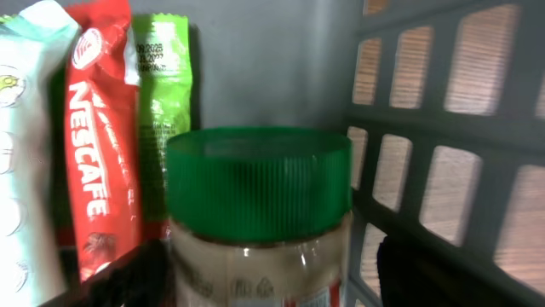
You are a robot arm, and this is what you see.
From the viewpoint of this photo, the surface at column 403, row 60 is 0.097 m away.
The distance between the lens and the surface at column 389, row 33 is 0.103 m.
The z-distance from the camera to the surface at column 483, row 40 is 0.071 m.
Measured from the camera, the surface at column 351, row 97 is 0.126 m away.
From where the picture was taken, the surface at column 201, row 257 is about 0.082 m away.
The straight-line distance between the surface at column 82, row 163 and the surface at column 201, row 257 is 0.056 m.
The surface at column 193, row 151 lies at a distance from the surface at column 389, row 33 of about 0.083 m.
